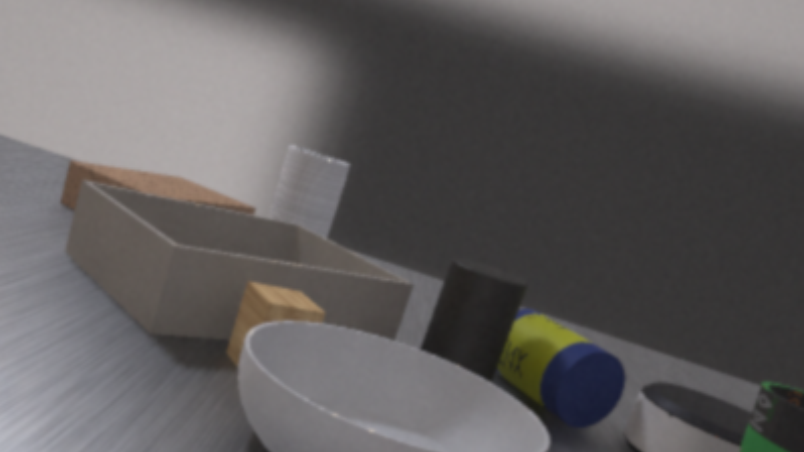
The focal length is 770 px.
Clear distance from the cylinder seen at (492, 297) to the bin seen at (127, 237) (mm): 16
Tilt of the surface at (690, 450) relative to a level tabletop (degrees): 90
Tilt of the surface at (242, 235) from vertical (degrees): 0
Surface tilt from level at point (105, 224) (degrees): 90
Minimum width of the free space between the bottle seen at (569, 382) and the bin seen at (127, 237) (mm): 61
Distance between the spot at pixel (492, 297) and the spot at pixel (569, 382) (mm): 61
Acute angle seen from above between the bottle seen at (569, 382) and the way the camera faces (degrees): 29
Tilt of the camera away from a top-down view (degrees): 84
